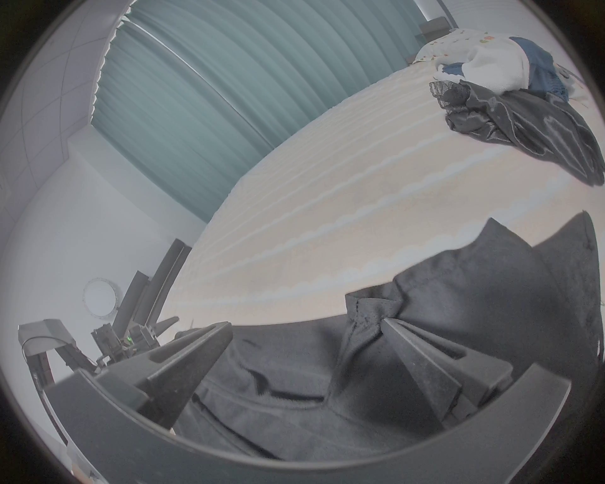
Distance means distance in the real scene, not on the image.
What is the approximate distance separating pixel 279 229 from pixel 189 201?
7.727ft

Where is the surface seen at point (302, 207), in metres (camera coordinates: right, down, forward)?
(0.001, -0.061, 0.284)

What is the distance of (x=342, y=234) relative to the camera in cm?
18.7

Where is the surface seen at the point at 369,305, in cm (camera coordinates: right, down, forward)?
(4.8, 4.5, 10.7)

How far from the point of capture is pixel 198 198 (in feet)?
6.382

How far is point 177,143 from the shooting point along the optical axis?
133.8 centimetres

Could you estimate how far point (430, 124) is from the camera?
0.185 meters

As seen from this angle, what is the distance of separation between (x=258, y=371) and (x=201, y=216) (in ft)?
8.537

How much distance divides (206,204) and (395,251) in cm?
240.8

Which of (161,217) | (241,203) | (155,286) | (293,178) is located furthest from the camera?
(161,217)

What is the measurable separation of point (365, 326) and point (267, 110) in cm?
157.3

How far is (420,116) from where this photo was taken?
21.4 cm

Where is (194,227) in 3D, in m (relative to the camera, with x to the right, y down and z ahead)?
(-1.594, -0.207, 2.150)

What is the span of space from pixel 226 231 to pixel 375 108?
62.0 centimetres

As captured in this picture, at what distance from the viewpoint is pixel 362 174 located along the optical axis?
0.228m

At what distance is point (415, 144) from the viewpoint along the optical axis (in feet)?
0.613

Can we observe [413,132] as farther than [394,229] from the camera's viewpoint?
Yes

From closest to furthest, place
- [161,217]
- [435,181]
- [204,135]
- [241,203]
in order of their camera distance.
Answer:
1. [435,181]
2. [241,203]
3. [204,135]
4. [161,217]

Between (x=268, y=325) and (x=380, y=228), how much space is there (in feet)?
0.527

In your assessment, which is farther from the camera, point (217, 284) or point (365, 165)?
point (217, 284)

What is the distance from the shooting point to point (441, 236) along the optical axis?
110 mm

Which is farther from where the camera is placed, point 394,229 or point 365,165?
point 365,165

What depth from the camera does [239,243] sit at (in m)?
0.393
